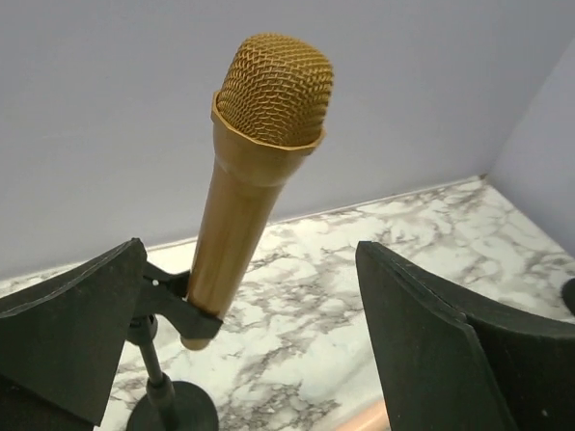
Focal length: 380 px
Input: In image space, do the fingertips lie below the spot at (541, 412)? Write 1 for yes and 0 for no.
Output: 0.
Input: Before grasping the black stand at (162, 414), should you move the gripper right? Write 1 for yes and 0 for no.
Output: 0
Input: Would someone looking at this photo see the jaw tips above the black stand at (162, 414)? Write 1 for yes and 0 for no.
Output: 1.
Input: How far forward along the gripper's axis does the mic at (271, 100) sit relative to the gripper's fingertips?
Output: Roughly 38 millimeters.
